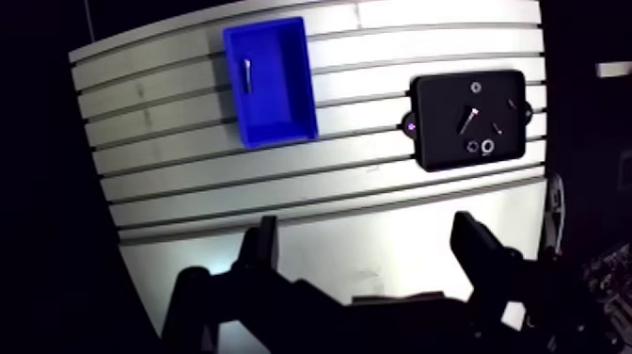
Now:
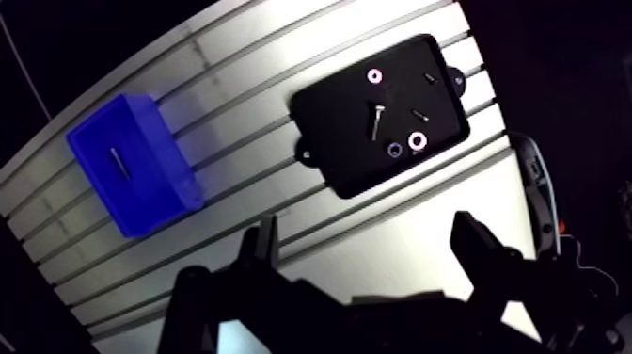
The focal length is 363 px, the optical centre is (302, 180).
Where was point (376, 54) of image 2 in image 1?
[482, 72]
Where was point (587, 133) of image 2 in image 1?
[571, 205]
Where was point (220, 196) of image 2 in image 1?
[325, 137]
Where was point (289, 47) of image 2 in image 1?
[423, 41]
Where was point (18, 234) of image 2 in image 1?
[85, 113]
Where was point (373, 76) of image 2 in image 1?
[475, 87]
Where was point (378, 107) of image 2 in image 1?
[473, 111]
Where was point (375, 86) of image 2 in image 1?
[474, 94]
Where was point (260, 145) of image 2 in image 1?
[374, 106]
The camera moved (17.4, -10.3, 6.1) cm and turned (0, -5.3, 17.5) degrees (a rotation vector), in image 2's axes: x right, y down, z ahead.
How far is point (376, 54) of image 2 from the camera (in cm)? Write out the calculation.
In image 1: (482, 72)
Lens distortion: too large to triangulate
Depth by eye: about 42.0 cm
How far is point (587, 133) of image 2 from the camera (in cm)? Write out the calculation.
In image 1: (571, 205)
Lens distortion: too large to triangulate
Depth by eye: about 142.3 cm
